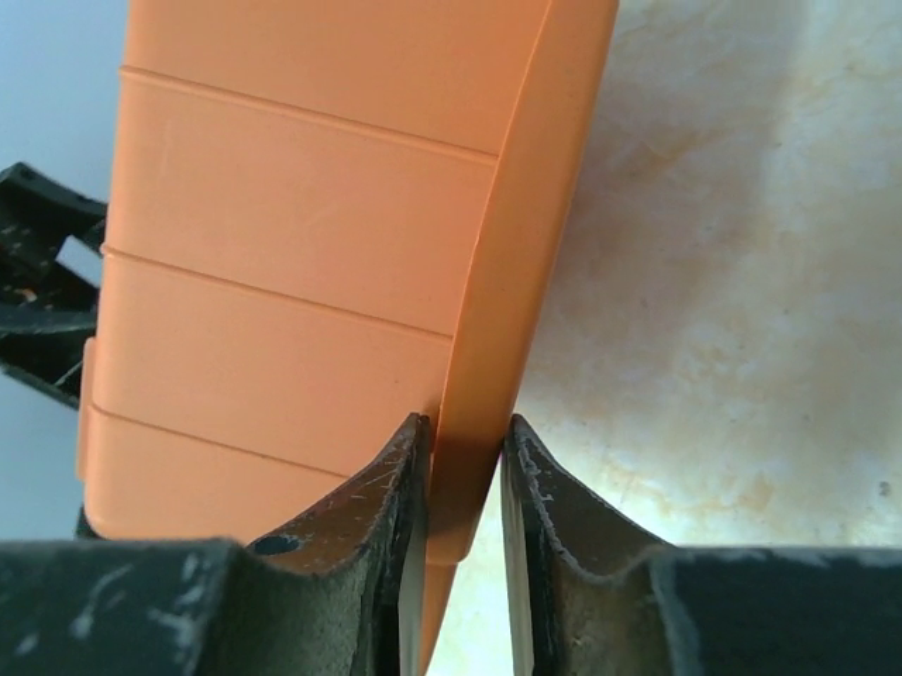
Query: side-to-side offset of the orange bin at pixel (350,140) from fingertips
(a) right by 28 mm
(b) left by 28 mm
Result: (b) left by 28 mm
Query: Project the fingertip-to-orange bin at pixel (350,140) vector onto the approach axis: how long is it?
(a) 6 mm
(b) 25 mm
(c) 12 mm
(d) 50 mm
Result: (d) 50 mm
